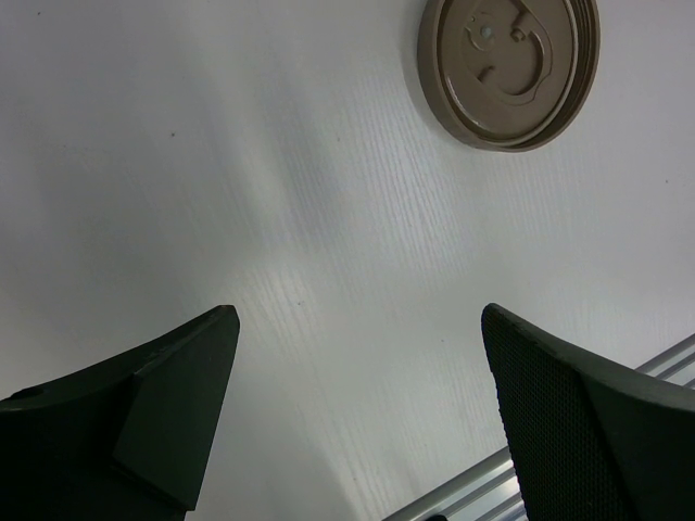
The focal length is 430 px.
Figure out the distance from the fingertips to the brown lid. 7.7 inches.
